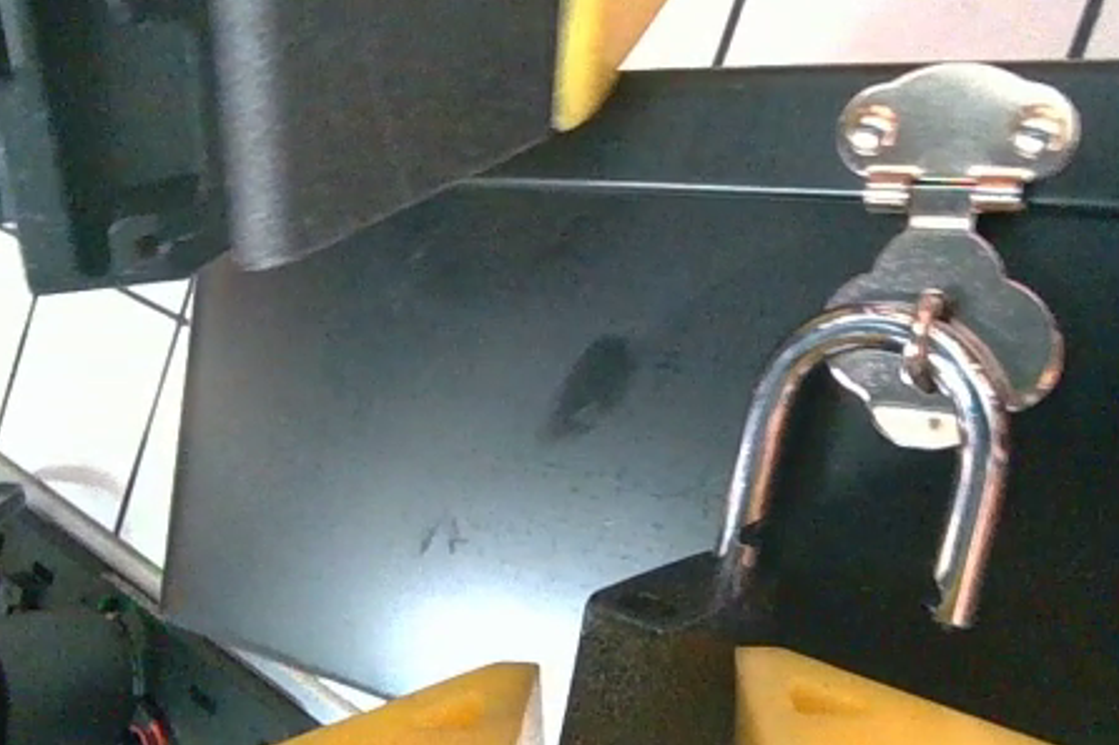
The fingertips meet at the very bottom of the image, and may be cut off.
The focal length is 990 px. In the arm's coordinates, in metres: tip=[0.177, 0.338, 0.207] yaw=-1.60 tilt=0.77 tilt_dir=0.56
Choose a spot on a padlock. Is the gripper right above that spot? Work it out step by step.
Padlock: at (648, 736)
Where the gripper would land: (630, 709)
Error right in the picture ≈ 0.007 m
Error up in the picture ≈ 0.000 m
Picture right, in the arm's axes = (cos(yaw), sin(yaw)) = (cos(-1.60), sin(-1.60)) = (-0.029, -1.000)
Picture up, in the arm's axes = (-sin(yaw), cos(yaw)) = (1.000, -0.029)
Move = error right × picture right + error up × picture up = 0.007 × (-0.029, -1.000) + 0.000 × (1.000, -0.029) = (0.000, -0.007) m
New position = tip + move = (0.177, 0.338) + (0.000, -0.007) = (0.177, 0.331) m
Distance to move = √(0.000² + (-0.007)²) = 0.007 m
Lined up (within 0.02 m)? 0.007 < 0.02, so yes
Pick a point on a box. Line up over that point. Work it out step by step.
Box: at (435, 387)
Where the gripper would land: (630, 709)
Error right in the picture ≈ -0.040 m
Error up in the picture ≈ 0.035 m
Picture right, in the arm's axes = (cos(yaw), sin(yaw)) = (cos(-1.60), sin(-1.60)) = (-0.029, -1.000)
Picture up, in the arm's axes = (-sin(yaw), cos(yaw)) = (1.000, -0.029)
Move = error right × picture right + error up × picture up = -0.040 × (-0.029, -1.000) + 0.035 × (1.000, -0.029) = (0.036, 0.039) m
New position = tip + move = (0.177, 0.338) + (0.036, 0.039) = (0.213, 0.377) m
Distance to move = √(0.036² + 0.039²) = 0.053 m
Lined up to begin with (within 0.02 m)? 0.053 ≥ 0.02, so no
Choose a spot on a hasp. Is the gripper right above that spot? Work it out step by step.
Hasp: at (957, 134)
Where the gripper would land: (630, 709)
Error right in the picture ≈ 0.030 m
Error up in the picture ≈ 0.056 m
Picture right, in the arm's axes = (cos(yaw), sin(yaw)) = (cos(-1.60), sin(-1.60)) = (-0.029, -1.000)
Picture up, in the arm's axes = (-sin(yaw), cos(yaw)) = (1.000, -0.029)
Move = error right × picture right + error up × picture up = 0.030 × (-0.029, -1.000) + 0.056 × (1.000, -0.029) = (0.055, -0.032) m
New position = tip + move = (0.177, 0.338) + (0.055, -0.032) = (0.232, 0.306) m
Distance to move = √(0.055² + (-0.032)²) = 0.064 m
Lined up (within 0.02 m)? 0.064 ≥ 0.02, so no
